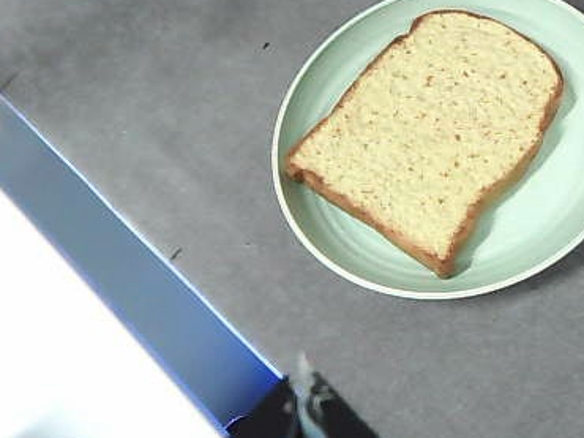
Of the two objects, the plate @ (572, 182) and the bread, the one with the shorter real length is the bread.
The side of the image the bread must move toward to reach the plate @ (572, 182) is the right.
